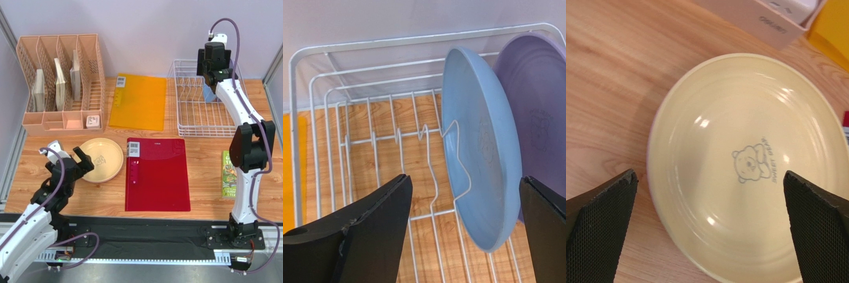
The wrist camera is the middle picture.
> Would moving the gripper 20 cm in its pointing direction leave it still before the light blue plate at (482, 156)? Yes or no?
no
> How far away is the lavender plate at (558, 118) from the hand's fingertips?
about 144 mm
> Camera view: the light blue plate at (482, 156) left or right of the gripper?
right
